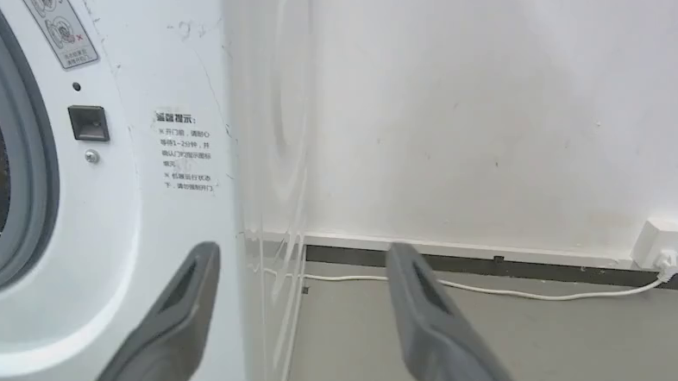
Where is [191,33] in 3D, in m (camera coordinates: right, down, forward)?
(-0.073, -0.077, 0.208)

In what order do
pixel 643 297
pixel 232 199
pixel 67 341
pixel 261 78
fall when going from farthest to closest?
pixel 643 297, pixel 67 341, pixel 261 78, pixel 232 199

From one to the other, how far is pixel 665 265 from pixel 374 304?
1.817 feet

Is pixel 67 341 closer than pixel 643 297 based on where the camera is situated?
Yes

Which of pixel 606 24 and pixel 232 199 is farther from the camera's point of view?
pixel 606 24

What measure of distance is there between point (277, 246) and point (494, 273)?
61.3cm

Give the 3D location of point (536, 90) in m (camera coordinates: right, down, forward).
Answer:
(0.321, -0.163, 0.747)

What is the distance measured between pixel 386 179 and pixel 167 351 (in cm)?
76.5

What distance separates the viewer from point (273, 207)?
37.9cm

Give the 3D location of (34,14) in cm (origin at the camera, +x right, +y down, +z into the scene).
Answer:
(-16.9, -9.9, 22.4)

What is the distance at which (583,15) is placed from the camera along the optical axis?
0.70m

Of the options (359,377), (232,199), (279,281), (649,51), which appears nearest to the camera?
(232,199)

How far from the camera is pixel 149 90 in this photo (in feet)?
0.72

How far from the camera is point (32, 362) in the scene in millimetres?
336

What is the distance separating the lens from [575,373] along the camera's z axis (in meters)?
0.69

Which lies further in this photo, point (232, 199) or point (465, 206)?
point (465, 206)

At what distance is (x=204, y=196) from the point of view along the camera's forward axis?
0.25 meters

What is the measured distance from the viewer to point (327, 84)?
0.76 metres

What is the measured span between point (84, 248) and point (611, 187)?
85.9 centimetres

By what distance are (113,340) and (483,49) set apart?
67.6 cm

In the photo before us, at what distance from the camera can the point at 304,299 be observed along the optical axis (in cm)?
81.0

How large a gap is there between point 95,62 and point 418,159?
639 mm

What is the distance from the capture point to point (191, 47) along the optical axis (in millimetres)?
211
